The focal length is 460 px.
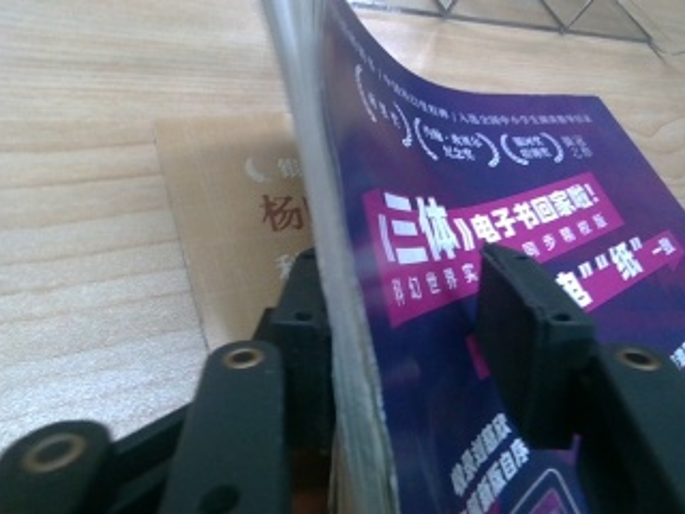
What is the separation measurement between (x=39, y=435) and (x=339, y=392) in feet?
0.132

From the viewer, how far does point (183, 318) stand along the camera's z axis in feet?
0.346

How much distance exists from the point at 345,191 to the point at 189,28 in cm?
9.6

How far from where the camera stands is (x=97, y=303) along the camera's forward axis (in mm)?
101

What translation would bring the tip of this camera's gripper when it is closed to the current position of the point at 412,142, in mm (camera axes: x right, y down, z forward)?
(4, -37, 11)

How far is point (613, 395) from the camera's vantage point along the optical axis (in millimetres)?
59

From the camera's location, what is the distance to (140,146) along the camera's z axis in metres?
0.122

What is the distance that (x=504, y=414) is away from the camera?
0.086 meters

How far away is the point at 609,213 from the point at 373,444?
0.126 metres

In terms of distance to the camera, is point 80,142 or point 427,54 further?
point 427,54

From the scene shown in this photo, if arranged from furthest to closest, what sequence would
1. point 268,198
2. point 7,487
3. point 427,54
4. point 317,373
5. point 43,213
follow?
point 427,54, point 268,198, point 43,213, point 317,373, point 7,487

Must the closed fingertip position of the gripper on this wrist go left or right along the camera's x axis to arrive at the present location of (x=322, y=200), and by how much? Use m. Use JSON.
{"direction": "left", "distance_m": 0.019}

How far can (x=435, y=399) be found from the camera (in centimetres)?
8.3

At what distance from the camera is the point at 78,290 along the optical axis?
0.101 metres

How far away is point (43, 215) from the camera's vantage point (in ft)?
0.348

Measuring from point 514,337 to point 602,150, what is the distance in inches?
5.15

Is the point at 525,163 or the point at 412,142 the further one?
the point at 525,163

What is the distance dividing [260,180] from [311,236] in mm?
22

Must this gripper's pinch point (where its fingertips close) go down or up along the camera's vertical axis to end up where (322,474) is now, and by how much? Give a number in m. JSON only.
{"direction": "down", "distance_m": 0.031}

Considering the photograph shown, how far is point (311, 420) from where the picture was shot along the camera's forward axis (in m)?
0.073

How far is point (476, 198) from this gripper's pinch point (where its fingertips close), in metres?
0.033

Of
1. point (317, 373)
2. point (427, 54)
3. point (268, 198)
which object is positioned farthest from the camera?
point (427, 54)

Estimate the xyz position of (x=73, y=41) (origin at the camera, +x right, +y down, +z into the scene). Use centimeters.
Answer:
(-7.5, -6.0, 13.2)

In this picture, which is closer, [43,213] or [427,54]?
[43,213]

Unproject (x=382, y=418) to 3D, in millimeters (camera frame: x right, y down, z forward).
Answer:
(6, 26, 74)

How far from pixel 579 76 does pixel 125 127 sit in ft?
0.660

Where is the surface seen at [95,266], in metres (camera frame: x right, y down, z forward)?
(-0.054, 0.002, 0.104)
